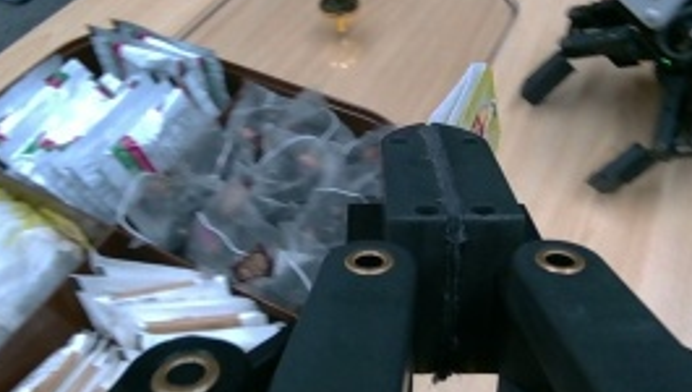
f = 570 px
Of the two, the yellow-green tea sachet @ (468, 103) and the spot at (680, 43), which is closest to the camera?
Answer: the yellow-green tea sachet @ (468, 103)
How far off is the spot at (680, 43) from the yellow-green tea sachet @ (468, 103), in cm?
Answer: 23.2 cm
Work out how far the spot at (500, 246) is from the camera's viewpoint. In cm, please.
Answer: 8.9 cm
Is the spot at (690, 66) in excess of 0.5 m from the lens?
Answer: no
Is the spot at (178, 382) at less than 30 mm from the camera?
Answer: no
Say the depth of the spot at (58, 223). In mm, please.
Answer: 339 mm
